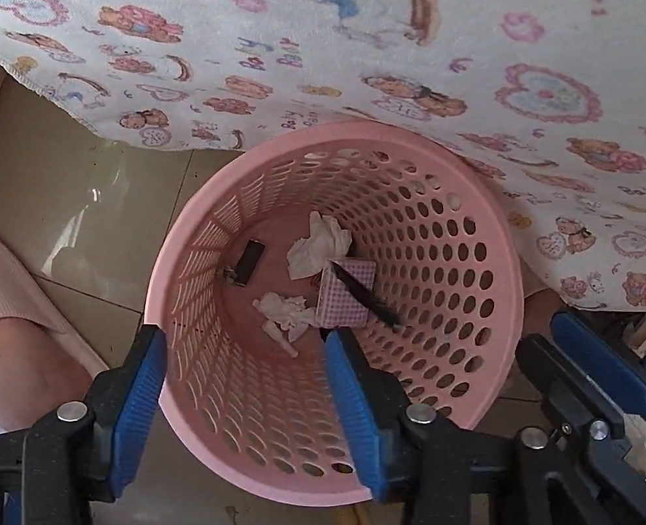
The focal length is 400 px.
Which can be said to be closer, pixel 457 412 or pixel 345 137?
pixel 345 137

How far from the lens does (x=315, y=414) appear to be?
0.336 metres

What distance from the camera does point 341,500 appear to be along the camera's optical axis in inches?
9.28

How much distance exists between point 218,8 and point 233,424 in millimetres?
258

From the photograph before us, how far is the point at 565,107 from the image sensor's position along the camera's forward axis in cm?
9.2

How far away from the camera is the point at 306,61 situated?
0.407ft

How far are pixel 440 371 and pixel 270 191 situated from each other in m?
0.201

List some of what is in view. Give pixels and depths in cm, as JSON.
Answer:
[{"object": "cloth", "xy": [272, 52], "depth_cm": 12.0}, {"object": "pink basket", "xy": [495, 319], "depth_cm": 27.8}]

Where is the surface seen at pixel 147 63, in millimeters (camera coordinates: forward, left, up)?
(154, 77, 91)

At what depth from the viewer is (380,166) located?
27.3cm

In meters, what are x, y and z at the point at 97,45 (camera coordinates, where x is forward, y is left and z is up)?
(0.132, 0.092, 0.092)

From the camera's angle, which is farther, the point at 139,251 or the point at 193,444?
the point at 139,251

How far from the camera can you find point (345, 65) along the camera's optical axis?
4.69 inches

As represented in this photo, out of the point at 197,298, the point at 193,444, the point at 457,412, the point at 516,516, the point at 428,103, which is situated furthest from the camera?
the point at 197,298

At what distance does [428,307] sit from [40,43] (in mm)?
343

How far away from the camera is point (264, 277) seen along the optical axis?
16.97 inches

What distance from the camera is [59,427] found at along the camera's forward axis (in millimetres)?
63

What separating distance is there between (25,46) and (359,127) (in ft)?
0.604
